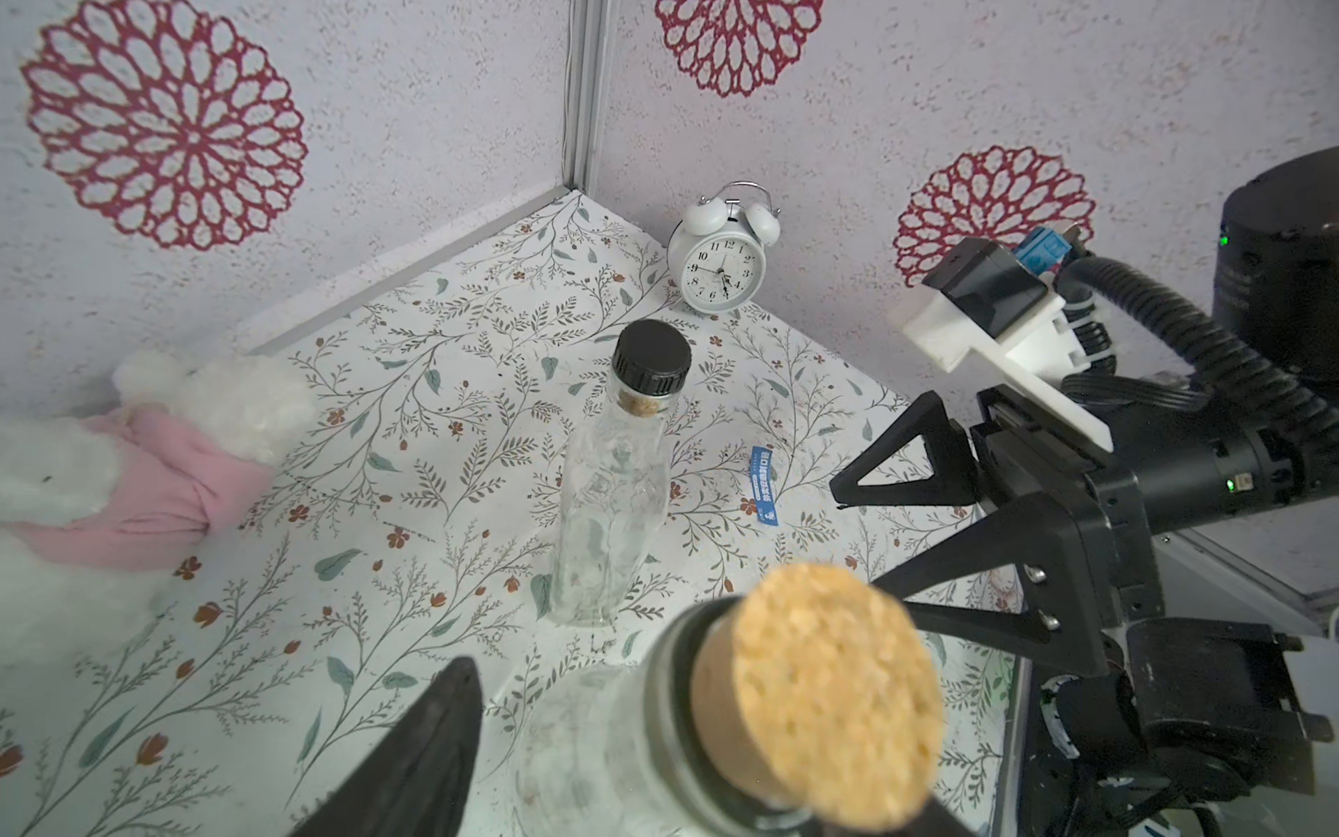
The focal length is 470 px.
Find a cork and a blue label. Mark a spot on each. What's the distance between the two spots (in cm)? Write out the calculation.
Cork: pixel (819, 689), depth: about 5.1 cm
Blue label: pixel (763, 483), depth: about 46.3 cm
Gap across the image: about 11.1 cm
Depth gap = 46.3 - 5.1 = 41.2 cm
Total distance = sqrt(gap across the image^2 + depth gap^2) = sqrt(11.1^2 + 41.2^2) = 42.7 cm
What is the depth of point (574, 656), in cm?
35.0
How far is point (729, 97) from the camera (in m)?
0.57
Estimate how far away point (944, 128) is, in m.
0.47
